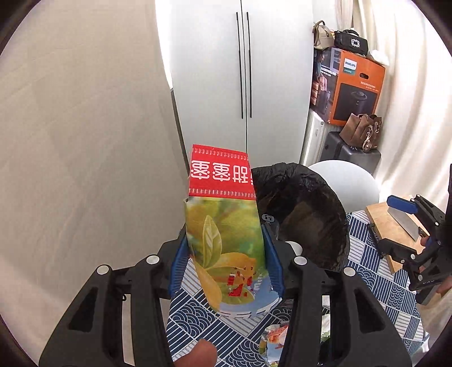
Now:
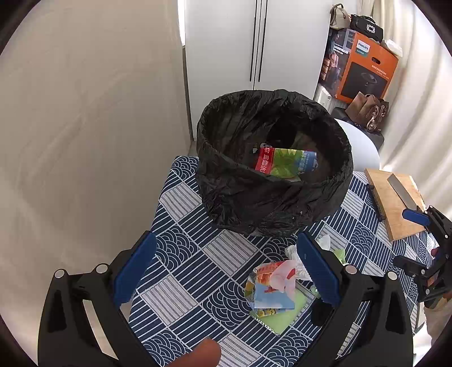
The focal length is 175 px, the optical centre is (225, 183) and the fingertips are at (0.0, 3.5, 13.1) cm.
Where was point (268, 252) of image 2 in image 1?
[276, 313]
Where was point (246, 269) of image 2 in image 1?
[259, 329]
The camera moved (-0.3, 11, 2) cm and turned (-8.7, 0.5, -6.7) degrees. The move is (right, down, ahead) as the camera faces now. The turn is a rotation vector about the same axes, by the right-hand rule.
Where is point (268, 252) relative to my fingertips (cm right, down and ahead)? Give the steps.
Match in image 1: (276, 313)
Lens distortion: too large to triangulate
Depth by eye ≈ 29.8 cm
Right of the camera ≈ 7.9 cm
Down from the camera ≈ 12.7 cm
From the fingertips = (right, down, depth) - fingertips = (7.9, 12.7, 29.8) - (0.0, 3.5, 13.1) = (7.9, 9.2, 16.7) cm
Between the fingers? no
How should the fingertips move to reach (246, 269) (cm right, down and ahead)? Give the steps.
Match in image 1: (259, 329)
Lens distortion: too large to triangulate
Depth by eye ≈ 27.9 cm
Right of the camera ≈ 3.7 cm
Down from the camera ≈ 15.1 cm
From the fingertips = (right, down, depth) - fingertips = (3.7, 15.1, 27.9) - (0.0, 3.5, 13.1) = (3.7, 11.6, 14.8) cm
Between the fingers? no
